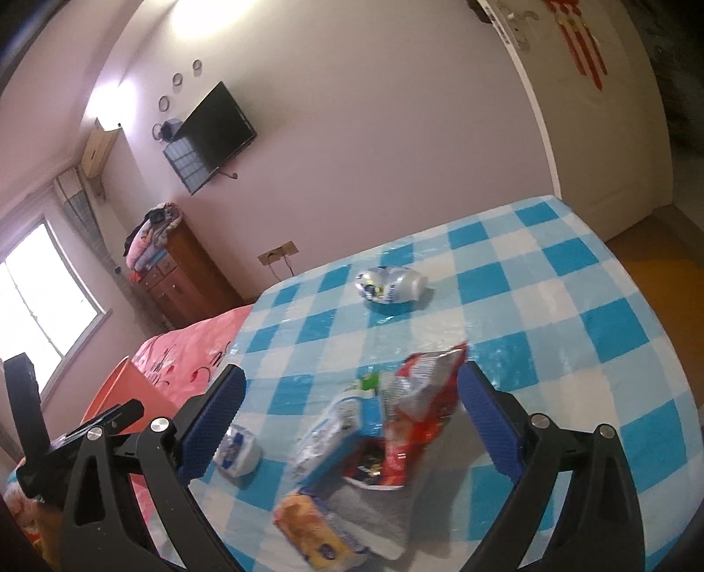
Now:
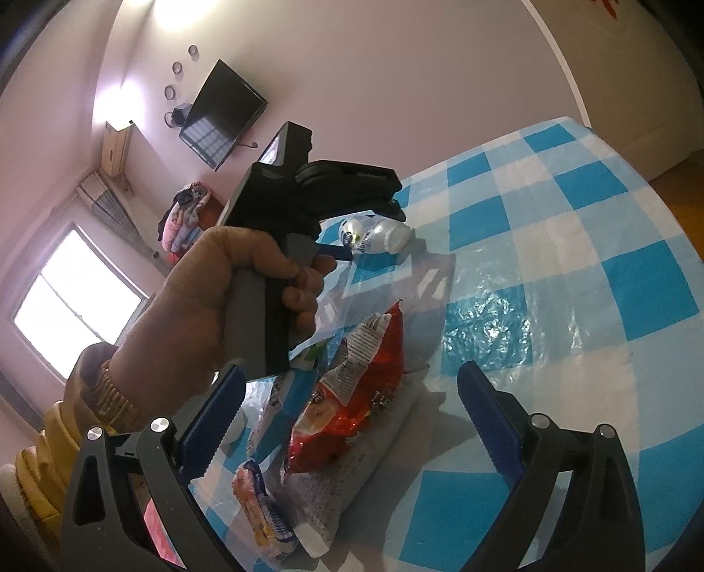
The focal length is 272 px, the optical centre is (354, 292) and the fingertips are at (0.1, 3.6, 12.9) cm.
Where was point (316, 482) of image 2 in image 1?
[386, 492]
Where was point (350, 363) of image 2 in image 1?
[426, 387]
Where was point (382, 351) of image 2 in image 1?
[450, 377]
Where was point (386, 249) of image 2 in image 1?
[414, 298]
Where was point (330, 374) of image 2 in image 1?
[405, 397]
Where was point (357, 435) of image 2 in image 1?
[431, 443]
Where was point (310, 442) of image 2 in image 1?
[403, 452]
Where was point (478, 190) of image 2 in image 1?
[479, 255]
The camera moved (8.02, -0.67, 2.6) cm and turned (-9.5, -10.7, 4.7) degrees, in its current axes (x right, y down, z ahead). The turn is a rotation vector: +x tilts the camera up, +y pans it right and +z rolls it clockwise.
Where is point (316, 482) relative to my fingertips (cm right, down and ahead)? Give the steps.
In image 1: (386, 492)
Lens distortion: too large to triangulate
Estimated depth ≈ 12.9 cm
Right of the camera ≈ -2.2 cm
Down from the camera ≈ 11.1 cm
Offset = (right, down, depth) - fingertips = (-2.2, 11.1, 12.9) - (0.1, 3.6, 12.9) = (-2.3, 7.5, 0.0) cm
Between the fingers? no
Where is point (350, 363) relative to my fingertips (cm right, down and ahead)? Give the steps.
In image 1: (426, 387)
Lens distortion: small
Corrected for the turn = (426, 387) rotated by (9.5, 10.7, -4.7) degrees = (486, 335)
Shift in x = 486 - 350 = 136 px
Pixels from centre = 486 - 354 = 132 px
Depth = (focal length · move right - pixels from centre · move ahead) / shift = (272 · 8.02 - 132 · 2.6) / 136 = (2181.44 - 343.2) / 136 = 1838.24 / 136 = 13.5 cm
Right of the camera = (x - centre x) · depth / focal length = (350 - 354) · 13.5 / 272 = -0.2 cm
Down from the camera = (y - centre y) · depth / focal length = (363 - 292) · 13.5 / 272 = 3.5 cm
Offset = (right, down, depth) - fingertips = (-0.2, 3.5, 13.5) - (0.1, 3.6, 12.9) = (-0.3, -0.1, 0.6) cm
Between the fingers? maybe
